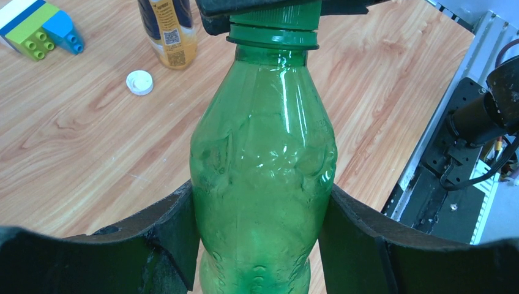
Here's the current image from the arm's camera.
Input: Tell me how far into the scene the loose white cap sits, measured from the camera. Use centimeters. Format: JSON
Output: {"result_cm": 32.9}
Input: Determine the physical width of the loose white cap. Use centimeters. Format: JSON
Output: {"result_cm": 3.1}
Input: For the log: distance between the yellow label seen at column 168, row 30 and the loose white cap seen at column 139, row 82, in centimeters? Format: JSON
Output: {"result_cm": 8.0}
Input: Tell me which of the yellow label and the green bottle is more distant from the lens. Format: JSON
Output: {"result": "yellow label"}
